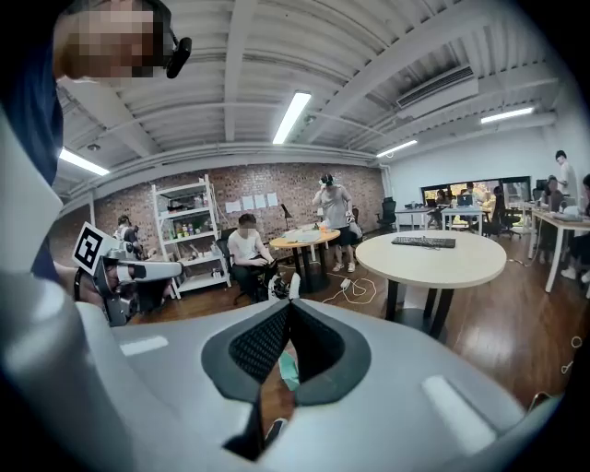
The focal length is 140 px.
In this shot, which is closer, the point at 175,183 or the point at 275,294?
the point at 275,294

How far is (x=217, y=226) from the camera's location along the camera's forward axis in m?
2.367

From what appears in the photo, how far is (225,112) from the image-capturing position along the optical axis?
1.427m

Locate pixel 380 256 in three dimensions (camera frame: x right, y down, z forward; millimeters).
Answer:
(499, 147, 715)

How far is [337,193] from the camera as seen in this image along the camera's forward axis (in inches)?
75.91

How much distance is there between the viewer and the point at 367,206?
173.26 inches

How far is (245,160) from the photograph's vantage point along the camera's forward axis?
2.737 metres

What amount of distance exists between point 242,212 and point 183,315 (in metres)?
2.128

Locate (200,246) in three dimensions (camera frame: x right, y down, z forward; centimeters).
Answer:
(-185.0, 30.7, 244.4)

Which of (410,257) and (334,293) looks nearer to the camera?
(410,257)

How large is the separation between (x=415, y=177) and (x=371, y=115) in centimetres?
271.9

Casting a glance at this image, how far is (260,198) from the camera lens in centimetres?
296.4

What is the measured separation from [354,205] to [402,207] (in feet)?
6.438

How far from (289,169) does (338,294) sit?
114.92 inches

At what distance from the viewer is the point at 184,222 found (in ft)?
7.590

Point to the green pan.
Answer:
(289, 371)

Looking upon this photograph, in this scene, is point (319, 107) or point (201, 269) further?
point (201, 269)

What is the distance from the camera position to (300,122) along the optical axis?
2.441m
